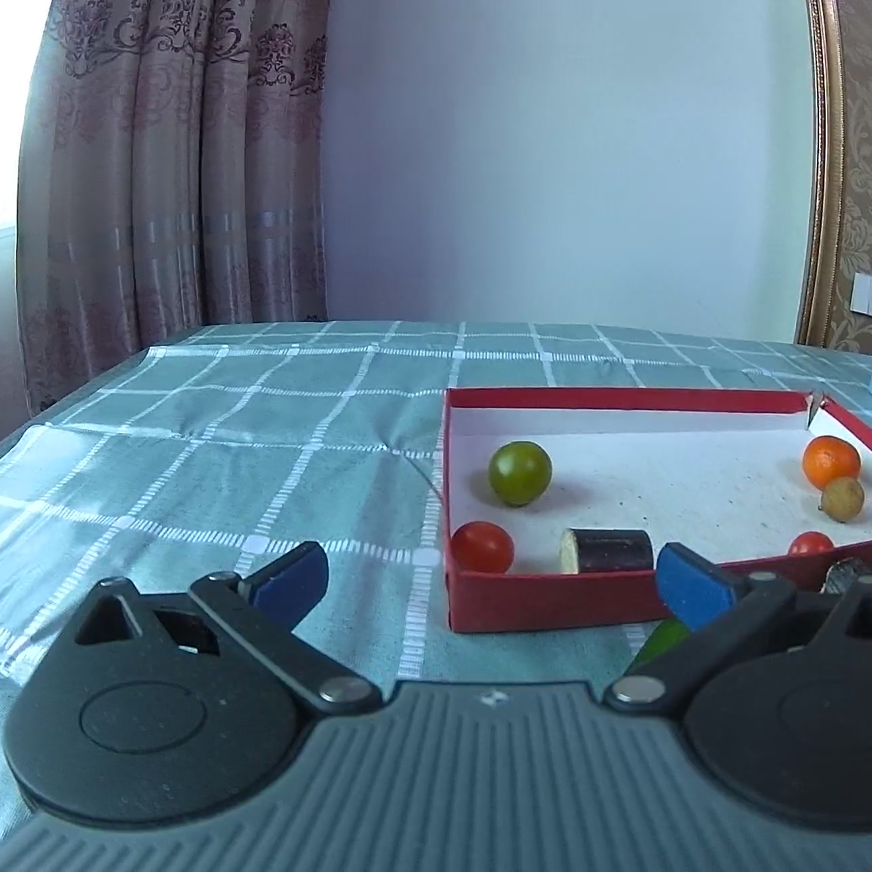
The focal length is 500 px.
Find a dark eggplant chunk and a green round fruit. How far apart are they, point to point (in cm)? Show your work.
Dark eggplant chunk: pixel (606, 552), depth ≈ 18.7 cm
Green round fruit: pixel (519, 473), depth ≈ 26.0 cm
Difference in the image plane ≈ 3.9 cm
Depth difference = 26.0 − 18.7 = 7.3 cm
Total distance = √(difference in the image plane² + depth difference²) = √(3.9² + 7.3²) = 8.3 cm
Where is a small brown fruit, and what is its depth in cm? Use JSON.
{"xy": [843, 498], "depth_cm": 24.9}
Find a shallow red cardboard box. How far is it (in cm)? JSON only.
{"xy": [548, 597], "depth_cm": 17.8}
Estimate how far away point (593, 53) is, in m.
0.92
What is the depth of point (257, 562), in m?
0.22
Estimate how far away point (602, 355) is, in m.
0.55
